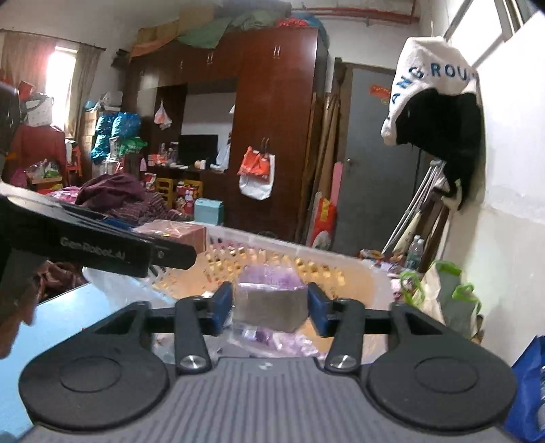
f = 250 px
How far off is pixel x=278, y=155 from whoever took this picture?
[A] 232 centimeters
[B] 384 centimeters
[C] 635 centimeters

[A] 232 centimeters

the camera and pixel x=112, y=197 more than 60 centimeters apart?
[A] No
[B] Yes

[B] Yes

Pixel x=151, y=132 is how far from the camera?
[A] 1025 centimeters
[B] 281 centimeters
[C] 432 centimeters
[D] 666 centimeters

[B] 281 centimeters

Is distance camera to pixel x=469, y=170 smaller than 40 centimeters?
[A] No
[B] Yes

[A] No

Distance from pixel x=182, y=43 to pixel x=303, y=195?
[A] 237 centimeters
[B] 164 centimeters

[A] 237 centimeters

